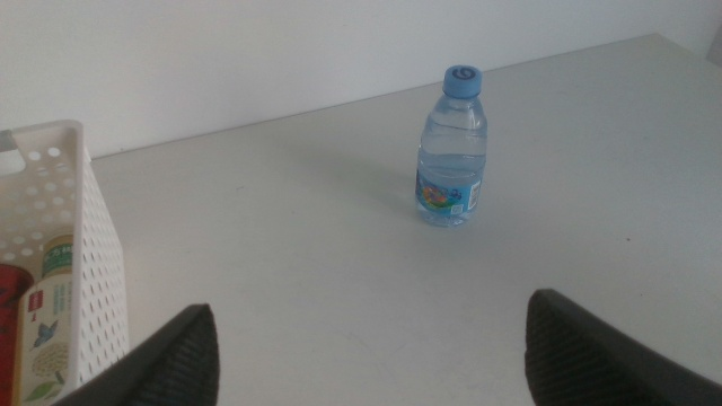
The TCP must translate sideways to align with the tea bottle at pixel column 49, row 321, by 232 mm left.
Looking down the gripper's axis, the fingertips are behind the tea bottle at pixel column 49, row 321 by 219 mm.
